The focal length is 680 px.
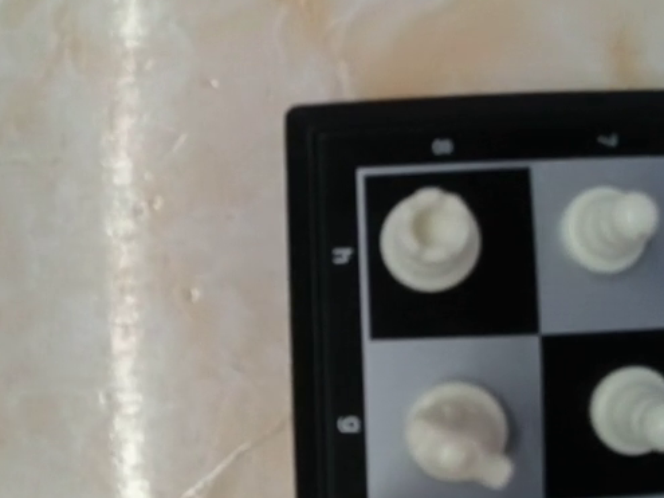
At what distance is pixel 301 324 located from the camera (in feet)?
0.423

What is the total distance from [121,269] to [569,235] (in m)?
0.096

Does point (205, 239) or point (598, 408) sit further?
point (205, 239)

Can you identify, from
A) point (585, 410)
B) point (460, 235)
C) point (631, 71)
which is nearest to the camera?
point (460, 235)

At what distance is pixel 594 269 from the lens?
118 millimetres

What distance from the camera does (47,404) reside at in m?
0.150

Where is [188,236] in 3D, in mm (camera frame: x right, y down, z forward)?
(-32, -3, 150)

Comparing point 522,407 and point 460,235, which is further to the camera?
point 522,407

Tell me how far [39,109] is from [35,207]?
0.024 m

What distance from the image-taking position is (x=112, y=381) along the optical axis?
149mm

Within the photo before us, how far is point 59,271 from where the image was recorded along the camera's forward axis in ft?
0.501

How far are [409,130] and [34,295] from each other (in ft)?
0.309

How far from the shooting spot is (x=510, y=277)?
12.4cm

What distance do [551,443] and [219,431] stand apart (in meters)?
0.070

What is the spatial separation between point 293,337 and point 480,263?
0.038 metres

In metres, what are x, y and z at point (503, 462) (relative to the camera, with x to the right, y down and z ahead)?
(0.026, 0.032, 0.099)

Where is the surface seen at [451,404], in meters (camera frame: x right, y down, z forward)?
(0.021, 0.027, 0.116)

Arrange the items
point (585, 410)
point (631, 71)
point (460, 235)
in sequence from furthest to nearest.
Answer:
point (631, 71), point (585, 410), point (460, 235)

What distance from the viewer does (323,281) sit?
5.06 inches

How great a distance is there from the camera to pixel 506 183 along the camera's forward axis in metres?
0.126

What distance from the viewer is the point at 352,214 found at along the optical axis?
5.08 inches

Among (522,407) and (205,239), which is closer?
(522,407)
